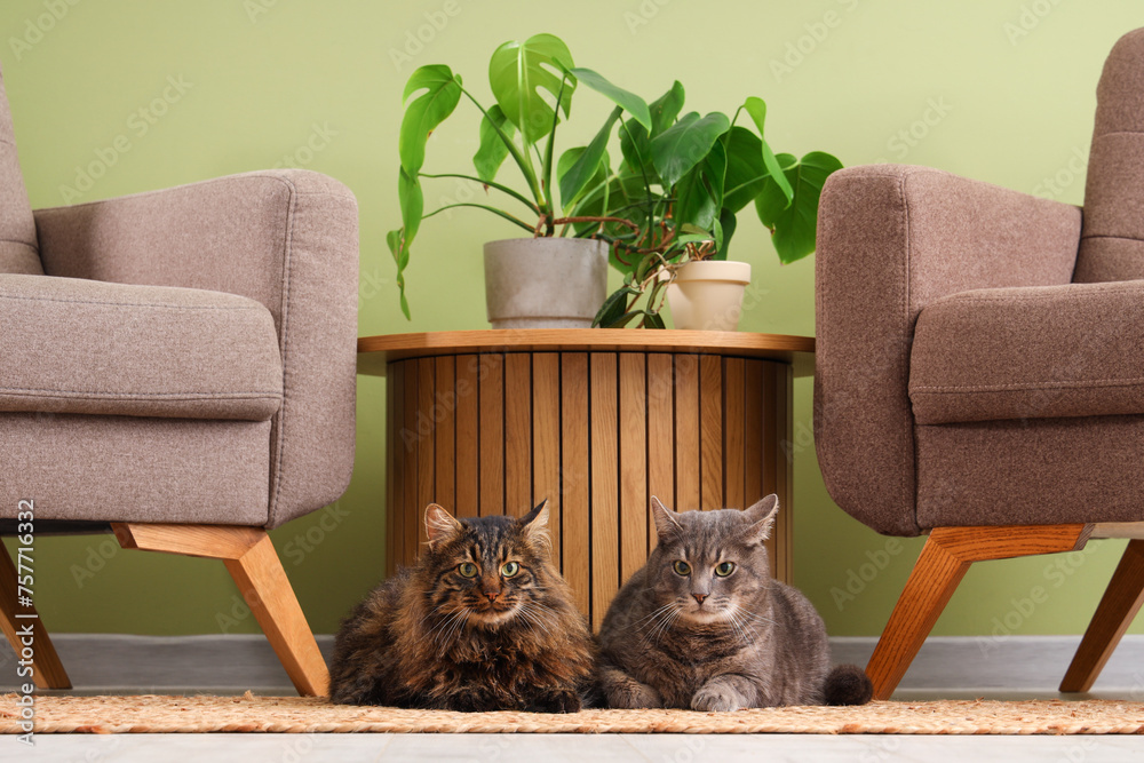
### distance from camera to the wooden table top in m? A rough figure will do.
1.7 m

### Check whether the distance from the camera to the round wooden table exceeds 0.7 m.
Yes

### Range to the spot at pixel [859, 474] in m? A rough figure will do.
1.7 m

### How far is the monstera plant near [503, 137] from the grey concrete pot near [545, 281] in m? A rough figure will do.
0.2 m

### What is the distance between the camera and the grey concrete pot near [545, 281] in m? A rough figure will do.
1.9 m

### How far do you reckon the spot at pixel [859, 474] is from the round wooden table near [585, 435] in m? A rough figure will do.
0.3 m

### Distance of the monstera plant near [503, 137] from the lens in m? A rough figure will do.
2.0 m

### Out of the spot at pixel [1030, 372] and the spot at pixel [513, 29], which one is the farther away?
The spot at pixel [513, 29]

